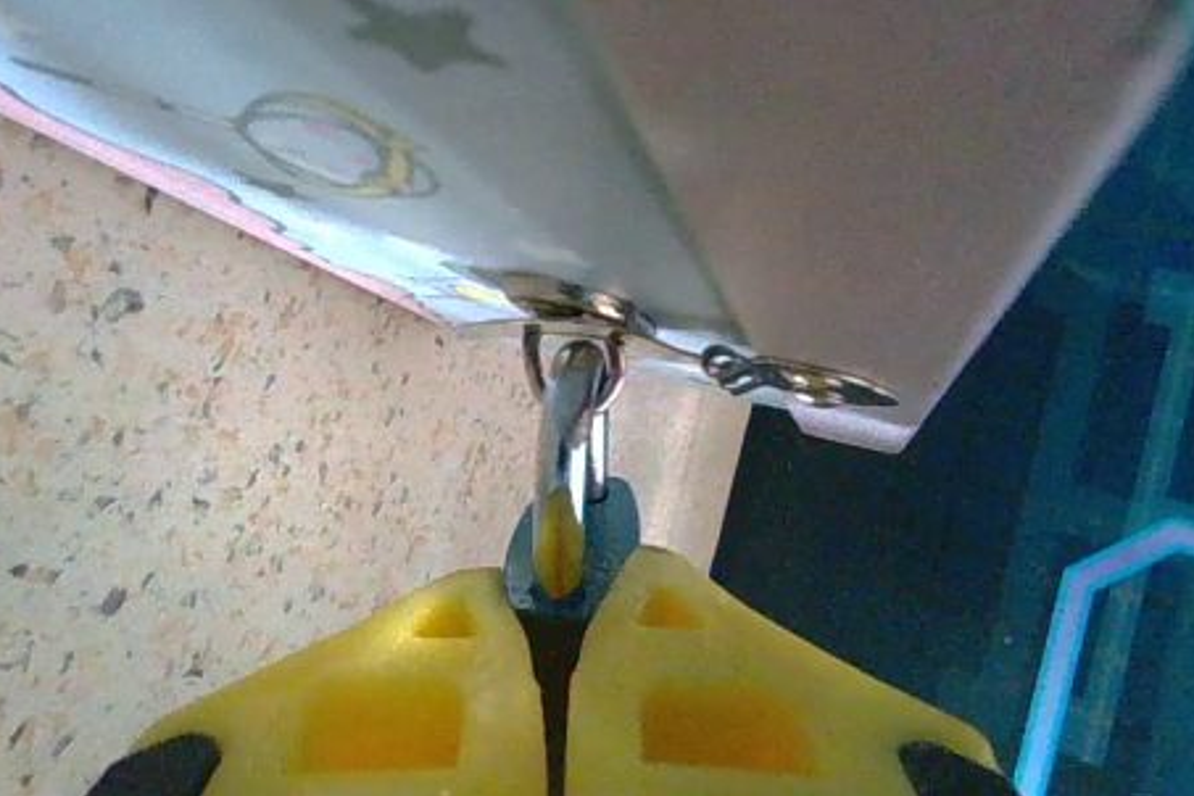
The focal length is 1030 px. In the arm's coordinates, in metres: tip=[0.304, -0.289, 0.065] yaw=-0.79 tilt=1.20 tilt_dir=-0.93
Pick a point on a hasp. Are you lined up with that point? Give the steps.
Hasp: at (581, 317)
Going straight down, the gripper lands at: (91, 464)
Error right in the image ≈ 0.020 m
Error up in the image ≈ 0.020 m
Image right, in the arm's axes = (cos(yaw), sin(yaw)) = (cos(-0.79), sin(-0.79)) = (0.704, -0.710)
Image up, in the arm's axes = (-sin(yaw), cos(yaw)) = (0.710, 0.704)
Move = error right × image right + error up × image up = 0.020 × (0.704, -0.710) + 0.020 × (0.710, 0.704) = (0.028, 0.000) m
Goal = tip + move = (0.304, -0.289) + (0.028, 0.000) = (0.332, -0.289) m
Distance to move = √(0.028² + 0.000²) = 0.028 m
Lined up (within 0.02 m)? 0.028 ≥ 0.02, so no
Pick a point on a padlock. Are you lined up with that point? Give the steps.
Padlock: at (573, 420)
Going straight down, the gripper lands at: (91, 464)
Error right in the image ≈ 0.009 m
Error up in the image ≈ 0.016 m
Image right, in the arm's axes = (cos(yaw), sin(yaw)) = (cos(-0.79), sin(-0.79)) = (0.704, -0.710)
Image up, in the arm's axes = (-sin(yaw), cos(yaw)) = (0.710, 0.704)
Move = error right × image right + error up × image up = 0.009 × (0.704, -0.710) + 0.016 × (0.710, 0.704) = (0.018, 0.005) m
Goal = tip + move = (0.304, -0.289) + (0.018, 0.005) = (0.322, -0.284) m
Distance to move = √(0.018² + 0.005²) = 0.019 m
Lined up (within 0.02 m)? 0.019 < 0.02, so yes
